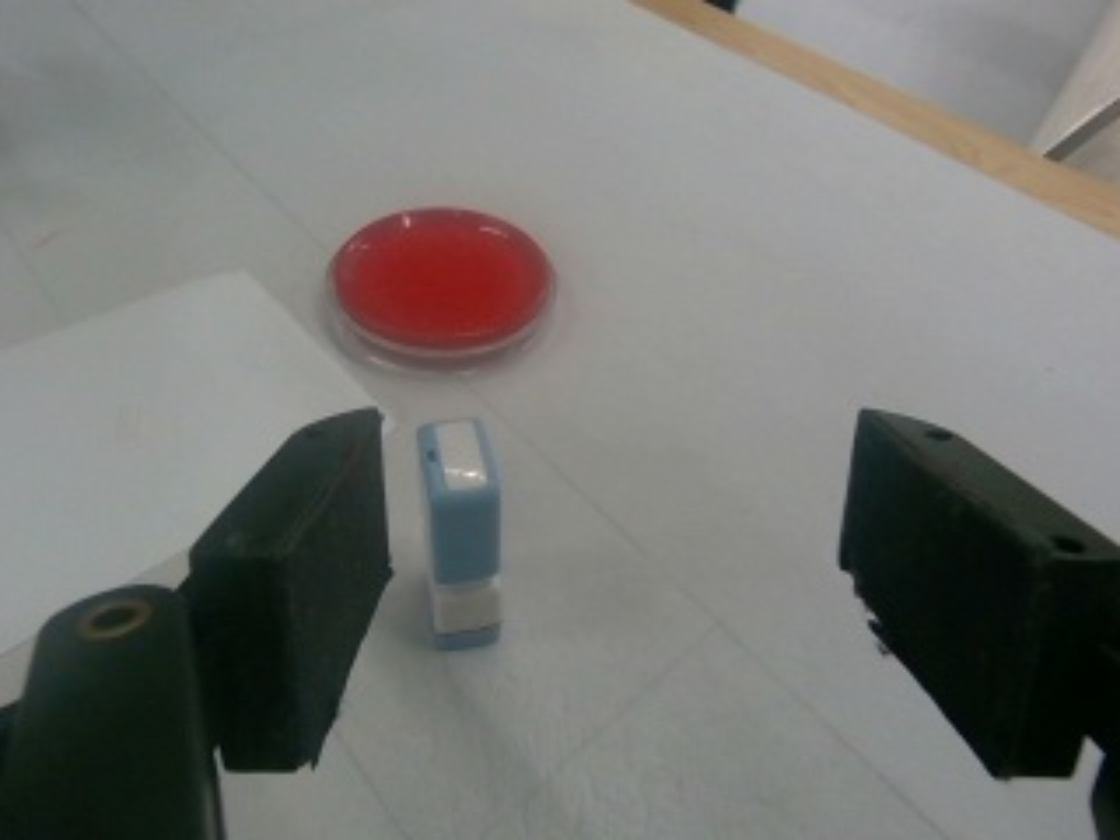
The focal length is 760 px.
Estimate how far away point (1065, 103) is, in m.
1.444
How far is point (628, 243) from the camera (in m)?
0.313
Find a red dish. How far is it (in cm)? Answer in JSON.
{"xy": [439, 274], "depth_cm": 26.9}
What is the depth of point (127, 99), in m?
0.358
